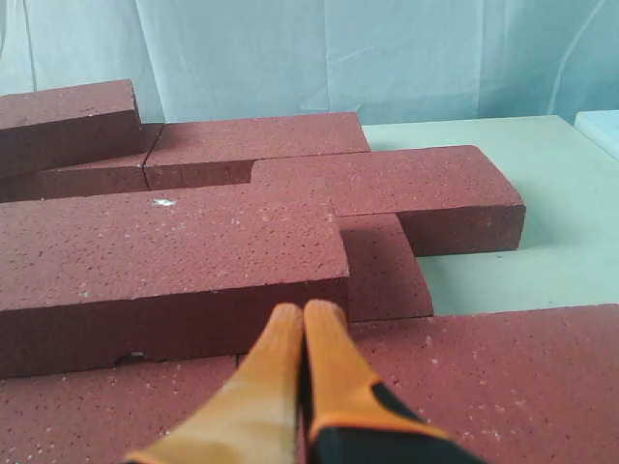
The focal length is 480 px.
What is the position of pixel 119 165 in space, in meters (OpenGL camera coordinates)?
(-0.194, 0.047, -0.494)

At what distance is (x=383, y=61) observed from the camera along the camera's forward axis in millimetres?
681

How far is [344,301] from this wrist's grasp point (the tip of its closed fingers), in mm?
147

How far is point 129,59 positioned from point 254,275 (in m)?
0.543

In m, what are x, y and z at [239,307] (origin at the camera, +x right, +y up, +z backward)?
(-0.037, -0.052, -0.259)

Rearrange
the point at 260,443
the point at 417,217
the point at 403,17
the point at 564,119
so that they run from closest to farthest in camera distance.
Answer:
the point at 260,443 → the point at 417,217 → the point at 403,17 → the point at 564,119

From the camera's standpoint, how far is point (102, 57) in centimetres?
68.3

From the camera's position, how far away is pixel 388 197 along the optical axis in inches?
16.52

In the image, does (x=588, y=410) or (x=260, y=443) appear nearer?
(x=260, y=443)

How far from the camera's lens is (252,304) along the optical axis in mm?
259

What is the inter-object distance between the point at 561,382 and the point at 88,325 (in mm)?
253

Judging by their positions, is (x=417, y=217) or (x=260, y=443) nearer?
(x=260, y=443)

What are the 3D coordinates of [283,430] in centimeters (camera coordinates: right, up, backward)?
(-0.3, -3.0, -6.6)

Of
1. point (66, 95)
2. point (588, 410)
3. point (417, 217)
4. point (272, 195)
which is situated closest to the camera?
point (588, 410)

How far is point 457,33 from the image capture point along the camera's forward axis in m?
0.657

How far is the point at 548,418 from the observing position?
239mm

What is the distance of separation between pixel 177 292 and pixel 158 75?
1.731 feet

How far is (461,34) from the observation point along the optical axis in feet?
2.157

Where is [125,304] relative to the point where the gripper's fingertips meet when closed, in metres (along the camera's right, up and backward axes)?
(-0.095, -0.017, -0.131)

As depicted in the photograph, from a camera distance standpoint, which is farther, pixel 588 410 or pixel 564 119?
pixel 564 119

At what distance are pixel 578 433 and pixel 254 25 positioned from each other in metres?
0.593

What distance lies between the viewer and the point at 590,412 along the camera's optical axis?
241 millimetres

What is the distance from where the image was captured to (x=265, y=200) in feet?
1.078

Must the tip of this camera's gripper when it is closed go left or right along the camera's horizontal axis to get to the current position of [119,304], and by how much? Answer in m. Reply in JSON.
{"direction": "left", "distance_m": 0.098}

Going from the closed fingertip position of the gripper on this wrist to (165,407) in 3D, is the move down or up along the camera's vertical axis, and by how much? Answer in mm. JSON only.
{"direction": "down", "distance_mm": 71}

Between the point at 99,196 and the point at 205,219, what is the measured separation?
0.091 metres

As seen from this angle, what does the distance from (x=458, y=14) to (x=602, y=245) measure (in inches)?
14.47
